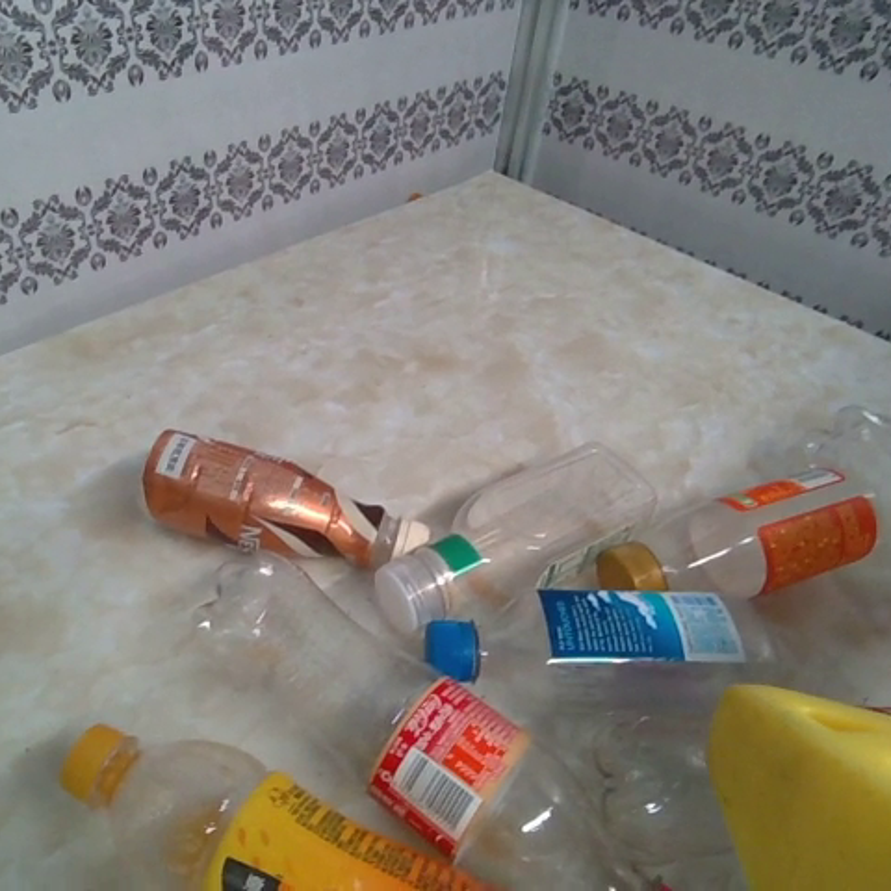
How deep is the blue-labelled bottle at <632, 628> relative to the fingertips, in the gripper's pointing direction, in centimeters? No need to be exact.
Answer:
~20 centimeters.
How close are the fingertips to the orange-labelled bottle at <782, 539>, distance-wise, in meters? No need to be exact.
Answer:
~0.38 meters.
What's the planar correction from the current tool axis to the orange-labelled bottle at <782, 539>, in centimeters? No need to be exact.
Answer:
23 centimeters right, 14 centimeters down.
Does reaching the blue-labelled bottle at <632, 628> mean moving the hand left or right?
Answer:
Right.
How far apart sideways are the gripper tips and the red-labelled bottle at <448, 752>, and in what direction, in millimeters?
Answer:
41 millimeters right.
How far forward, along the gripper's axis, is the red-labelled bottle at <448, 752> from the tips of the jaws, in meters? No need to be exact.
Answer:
~0.14 meters.
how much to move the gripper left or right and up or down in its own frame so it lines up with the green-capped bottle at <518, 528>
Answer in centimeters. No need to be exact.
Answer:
9 centimeters right, 14 centimeters down.
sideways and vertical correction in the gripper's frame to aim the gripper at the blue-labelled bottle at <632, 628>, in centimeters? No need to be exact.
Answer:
13 centimeters right, 15 centimeters down.
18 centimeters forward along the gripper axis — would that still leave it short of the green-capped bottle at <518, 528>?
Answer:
Yes.
